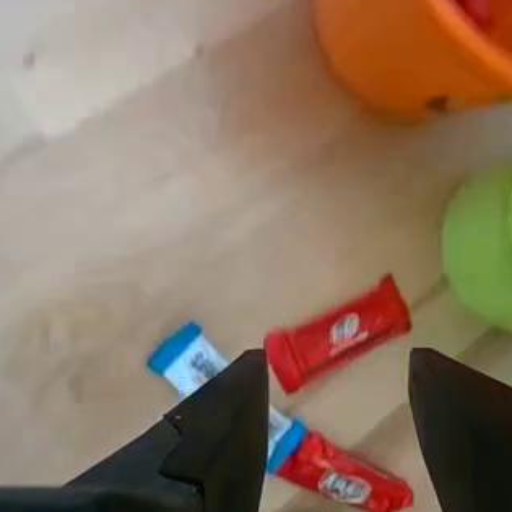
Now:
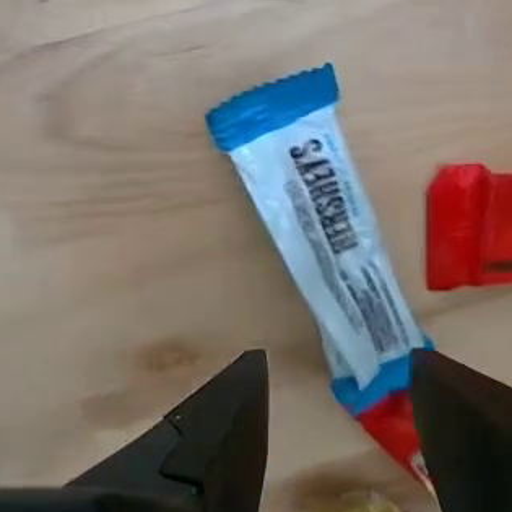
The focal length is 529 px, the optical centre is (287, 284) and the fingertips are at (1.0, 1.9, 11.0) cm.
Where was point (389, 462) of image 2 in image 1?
[311, 493]
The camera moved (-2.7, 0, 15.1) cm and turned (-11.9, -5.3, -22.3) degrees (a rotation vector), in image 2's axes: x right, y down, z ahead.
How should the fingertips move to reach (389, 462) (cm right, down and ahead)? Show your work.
Match in image 1: (311, 493)
Lens distortion: small
With the camera's turn undone = (311, 493) rotated by (11.9, 5.3, 22.3) degrees = (300, 380)
Parallax in x = 300 − 389 = -89 px
Pixels from centre = 300 − 287 = 13 px
Depth = (focal length × move right − pixels from centre × move ahead) / parallax = (529 × (-2.7) − 13 × 15.1) / (-89) = (-1428.3 − 196.3) / (-89) = -1624.6 / (-89) = 18.3 cm
Right of the camera = (x − centre x) × depth / focal length = (389 − 287) × 18.3 / 529 = 3.5 cm
Down from the camera = (y − centre y) × depth / focal length = (462 − 284) × 18.3 / 529 = 6.2 cm
Offset = (right, down, depth) − fingertips = (3.5, 6.2, 18.3) − (1.0, 1.9, 11.0) = (2.5, 4.3, 7.3) cm
If I closed now, would that point be between the fingertips? no
